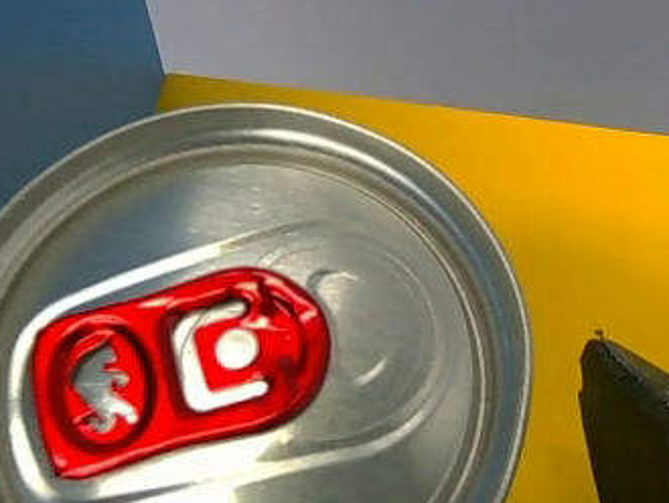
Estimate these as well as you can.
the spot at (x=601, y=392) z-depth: 13 centimetres
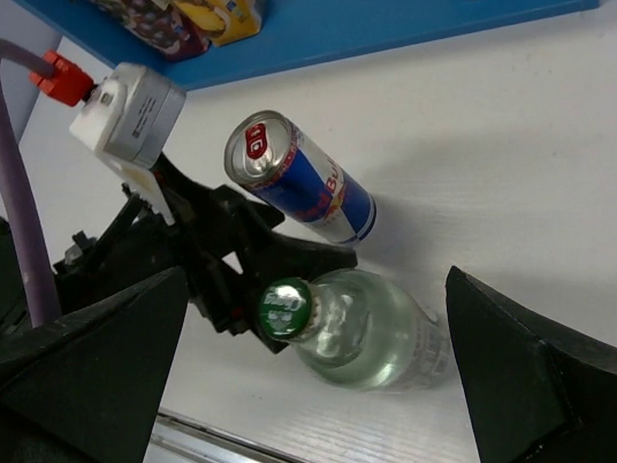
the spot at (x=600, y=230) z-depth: 28 centimetres
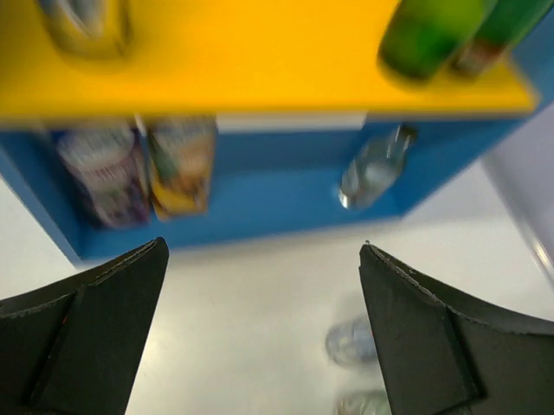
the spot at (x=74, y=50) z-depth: 22 centimetres
